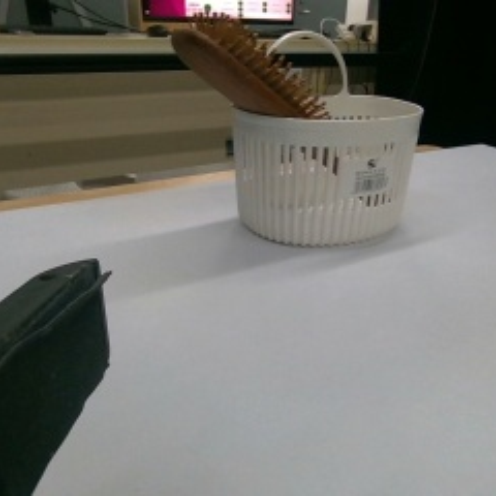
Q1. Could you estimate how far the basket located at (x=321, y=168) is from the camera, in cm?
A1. 32 centimeters.

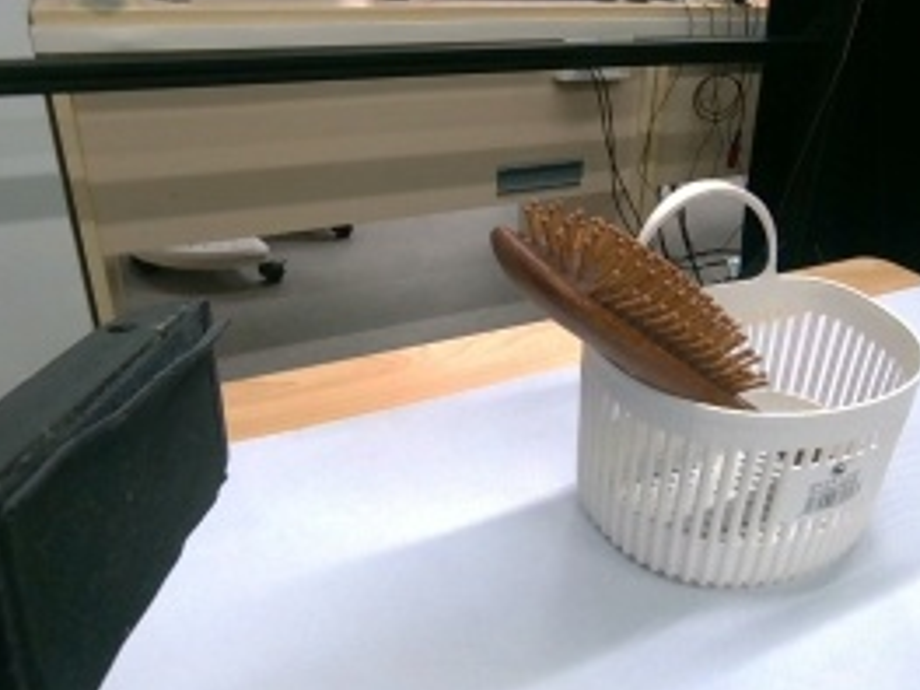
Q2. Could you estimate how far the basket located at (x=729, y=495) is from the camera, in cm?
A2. 31 centimeters.

